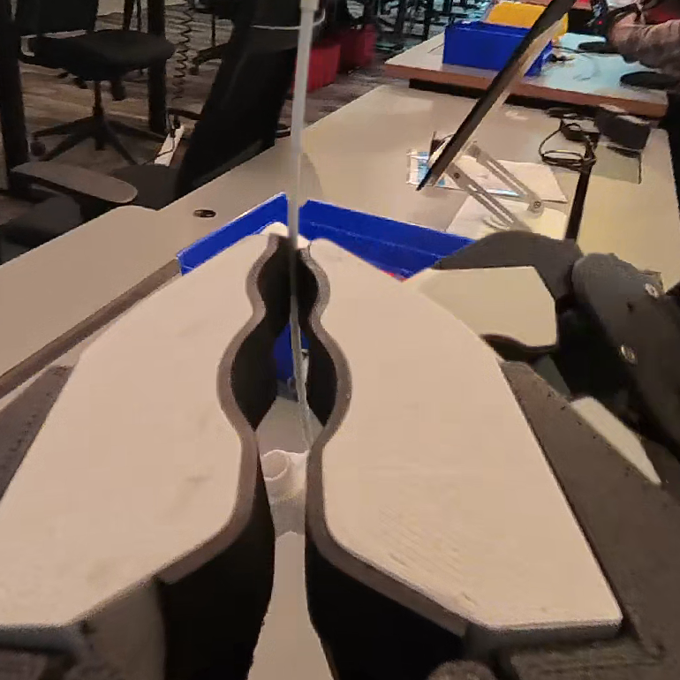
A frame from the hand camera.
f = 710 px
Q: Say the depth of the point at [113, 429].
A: 8.4 cm
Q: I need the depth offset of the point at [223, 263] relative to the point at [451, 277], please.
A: -7.7 cm
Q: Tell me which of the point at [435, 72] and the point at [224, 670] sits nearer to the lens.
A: the point at [224, 670]
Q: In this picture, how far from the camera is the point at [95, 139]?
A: 323.2 cm
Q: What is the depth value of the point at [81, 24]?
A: 294.8 cm
